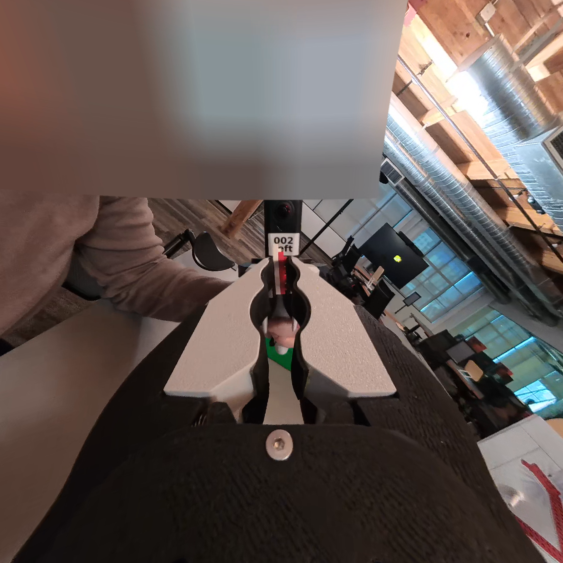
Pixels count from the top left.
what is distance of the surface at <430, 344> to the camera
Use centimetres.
Roughly 374 centimeters
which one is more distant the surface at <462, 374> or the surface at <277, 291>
The surface at <462, 374>
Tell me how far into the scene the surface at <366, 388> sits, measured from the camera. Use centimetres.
Roughly 7 centimeters
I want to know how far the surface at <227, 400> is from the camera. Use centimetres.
Roughly 7 centimeters
